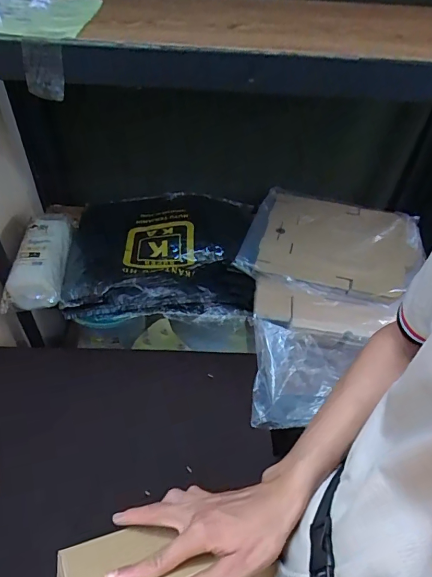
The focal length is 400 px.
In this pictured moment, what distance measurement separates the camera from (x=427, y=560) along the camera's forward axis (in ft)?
0.875

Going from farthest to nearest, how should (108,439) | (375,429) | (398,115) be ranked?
(398,115)
(108,439)
(375,429)

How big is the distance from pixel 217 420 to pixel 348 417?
1.169 feet

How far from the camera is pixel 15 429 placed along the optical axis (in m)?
0.668

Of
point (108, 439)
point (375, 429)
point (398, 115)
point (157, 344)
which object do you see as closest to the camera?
point (375, 429)

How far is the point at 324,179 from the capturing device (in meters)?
0.986

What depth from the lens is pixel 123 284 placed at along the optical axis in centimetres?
76.5

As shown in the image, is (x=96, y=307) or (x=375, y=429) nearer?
(x=375, y=429)

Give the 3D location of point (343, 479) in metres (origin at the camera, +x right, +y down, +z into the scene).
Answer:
(0.125, 0.186, 0.394)

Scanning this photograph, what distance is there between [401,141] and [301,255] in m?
0.364

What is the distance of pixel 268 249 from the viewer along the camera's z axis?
844 millimetres

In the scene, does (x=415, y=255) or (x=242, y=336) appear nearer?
(x=415, y=255)

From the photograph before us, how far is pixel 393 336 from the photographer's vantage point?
1.585 feet

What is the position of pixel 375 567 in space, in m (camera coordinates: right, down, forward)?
(0.120, 0.209, 0.303)

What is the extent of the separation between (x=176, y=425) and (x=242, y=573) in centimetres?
38.2

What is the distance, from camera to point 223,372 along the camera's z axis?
797 millimetres

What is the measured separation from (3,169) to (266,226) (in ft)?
1.900

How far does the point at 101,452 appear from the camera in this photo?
69.7 centimetres

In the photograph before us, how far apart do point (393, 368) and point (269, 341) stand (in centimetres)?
30.0

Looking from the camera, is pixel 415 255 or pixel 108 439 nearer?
pixel 108 439

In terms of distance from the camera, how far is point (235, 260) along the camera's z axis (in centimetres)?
81.9

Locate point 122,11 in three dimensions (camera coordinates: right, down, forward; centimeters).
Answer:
(-12.6, -37.3, 54.4)

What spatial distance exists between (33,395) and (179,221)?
1.520ft
